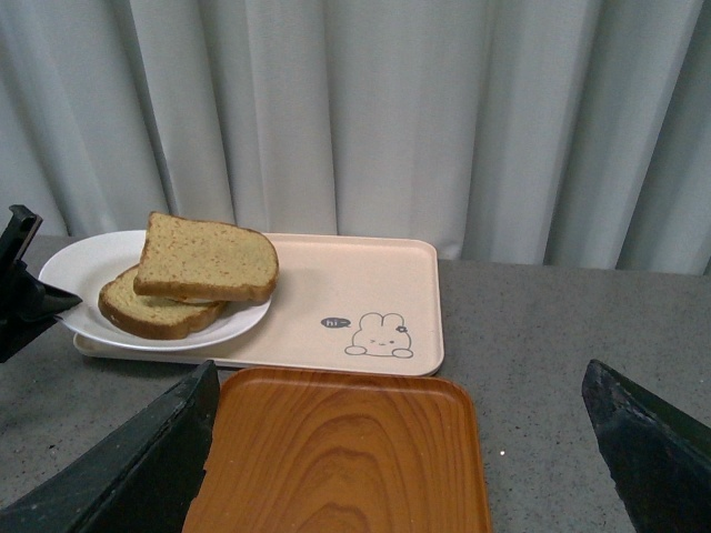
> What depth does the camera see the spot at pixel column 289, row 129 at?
Depth: 21.3 inches.
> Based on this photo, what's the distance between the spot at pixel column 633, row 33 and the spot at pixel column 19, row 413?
Best guess: 28.2 inches.
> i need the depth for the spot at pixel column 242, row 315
18.5 inches or so.
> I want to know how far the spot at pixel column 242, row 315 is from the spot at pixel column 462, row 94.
Just about 13.8 inches.
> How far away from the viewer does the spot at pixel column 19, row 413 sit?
Roughly 15.4 inches from the viewpoint.
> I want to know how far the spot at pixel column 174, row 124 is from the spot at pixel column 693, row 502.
~23.6 inches
